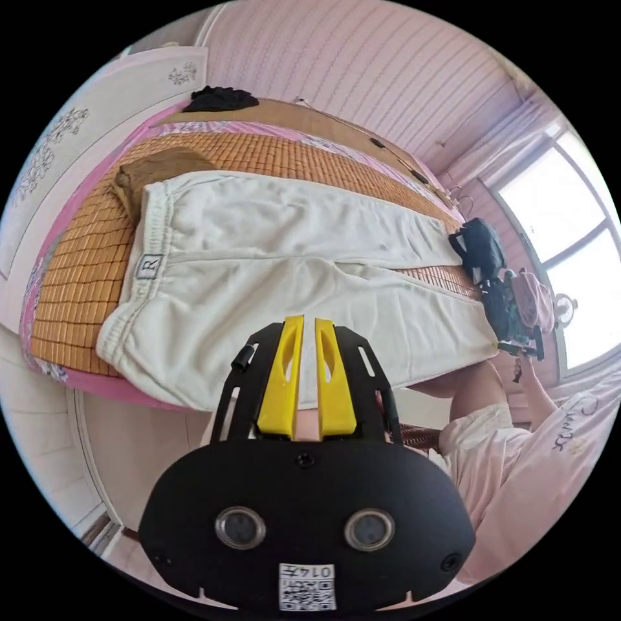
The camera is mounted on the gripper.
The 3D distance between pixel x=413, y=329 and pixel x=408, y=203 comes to six hundred twenty-two millimetres.
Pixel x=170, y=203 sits two hundred twenty-three millimetres from the camera.
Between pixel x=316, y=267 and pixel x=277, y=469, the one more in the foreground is pixel x=277, y=469.
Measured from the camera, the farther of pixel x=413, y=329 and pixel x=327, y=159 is pixel x=327, y=159.
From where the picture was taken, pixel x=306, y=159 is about four hundred eighty-seven millimetres away.
